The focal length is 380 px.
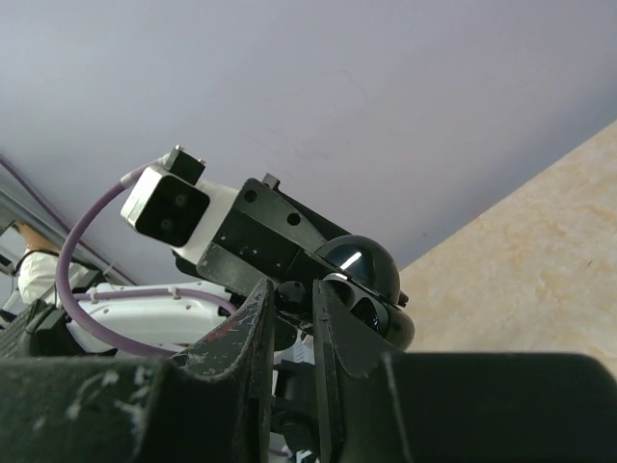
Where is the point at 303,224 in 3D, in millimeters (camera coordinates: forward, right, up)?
(216, -3, 6)

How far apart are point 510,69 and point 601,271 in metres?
0.351

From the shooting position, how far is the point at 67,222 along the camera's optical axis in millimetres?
687

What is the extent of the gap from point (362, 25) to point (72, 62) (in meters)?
0.439

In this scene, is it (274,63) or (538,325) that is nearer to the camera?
(538,325)

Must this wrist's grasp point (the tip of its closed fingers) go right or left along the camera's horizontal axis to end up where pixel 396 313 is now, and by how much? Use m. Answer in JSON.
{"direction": "right", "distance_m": 0.037}

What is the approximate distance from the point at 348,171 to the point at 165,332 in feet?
1.381

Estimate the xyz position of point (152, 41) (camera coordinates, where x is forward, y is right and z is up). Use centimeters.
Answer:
(55.3, -23.0, 28.5)

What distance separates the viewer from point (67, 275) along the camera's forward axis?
23.9 cm

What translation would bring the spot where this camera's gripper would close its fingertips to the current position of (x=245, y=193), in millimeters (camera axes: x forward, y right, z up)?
(82, -35, 45)

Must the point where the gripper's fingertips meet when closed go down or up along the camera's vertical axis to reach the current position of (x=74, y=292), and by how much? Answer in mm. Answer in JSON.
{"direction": "down", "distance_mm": 46}

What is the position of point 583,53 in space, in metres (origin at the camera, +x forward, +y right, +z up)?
(0.603, 0.444, 0.292)

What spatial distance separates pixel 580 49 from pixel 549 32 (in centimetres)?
6.4

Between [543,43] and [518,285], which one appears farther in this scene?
[543,43]

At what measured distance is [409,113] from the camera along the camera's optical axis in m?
0.632

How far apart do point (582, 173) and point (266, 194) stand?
0.565m

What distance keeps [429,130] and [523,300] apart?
0.316 m

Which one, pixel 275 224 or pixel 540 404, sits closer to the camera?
pixel 540 404

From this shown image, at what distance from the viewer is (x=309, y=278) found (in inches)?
9.32

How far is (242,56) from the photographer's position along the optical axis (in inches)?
22.56

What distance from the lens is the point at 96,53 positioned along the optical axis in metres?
0.556

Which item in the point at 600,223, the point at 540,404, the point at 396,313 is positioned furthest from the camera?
the point at 600,223

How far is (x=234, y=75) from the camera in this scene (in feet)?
1.920

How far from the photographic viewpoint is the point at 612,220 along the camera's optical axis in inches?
19.02

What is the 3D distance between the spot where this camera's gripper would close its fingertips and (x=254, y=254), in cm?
9.3

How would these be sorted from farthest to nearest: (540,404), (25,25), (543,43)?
(543,43), (25,25), (540,404)

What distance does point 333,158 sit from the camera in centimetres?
66.2
